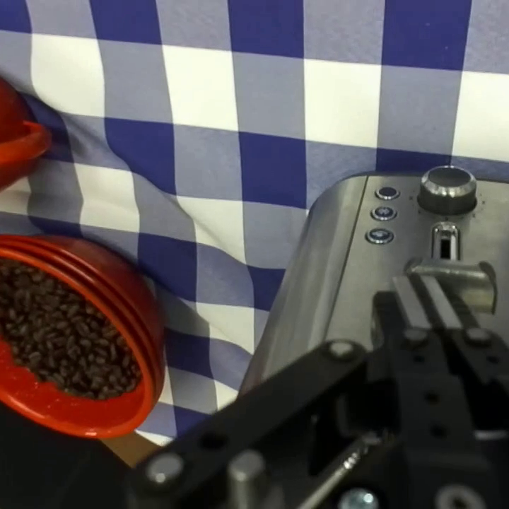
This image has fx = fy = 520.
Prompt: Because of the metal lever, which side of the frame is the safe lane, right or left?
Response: left

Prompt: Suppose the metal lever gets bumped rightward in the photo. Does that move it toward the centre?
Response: no

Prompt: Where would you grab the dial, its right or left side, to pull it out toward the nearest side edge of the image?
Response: right

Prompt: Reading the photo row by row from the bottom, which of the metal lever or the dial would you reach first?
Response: the metal lever

